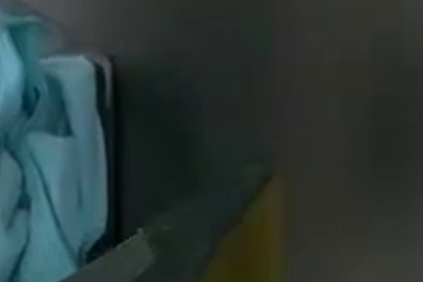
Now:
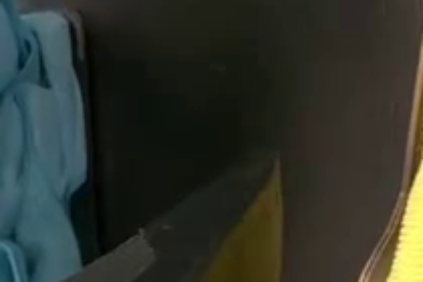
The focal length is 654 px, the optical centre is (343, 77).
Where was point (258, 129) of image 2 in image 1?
[309, 167]
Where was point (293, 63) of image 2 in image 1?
[343, 100]
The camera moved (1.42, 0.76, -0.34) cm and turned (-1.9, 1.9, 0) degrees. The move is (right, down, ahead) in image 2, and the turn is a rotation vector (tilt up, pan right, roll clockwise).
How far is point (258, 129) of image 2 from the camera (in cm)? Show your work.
Same point in image 1: (309, 167)
Lens distortion: small
With the camera's turn undone = (309, 167) rotated by (1.9, -1.9, 0) degrees = (287, 145)
Parallax in x = 287 − 258 = 29 px
Pixels from centre = 287 − 343 = -56 px
Depth = (focal length × move right − pixels from centre × move ahead) / parallax = (654 × 1.42 − (-56) × (-0.34)) / 29 = (928.68 − 19.04) / 29 = 909.64 / 29 = 31.4 cm
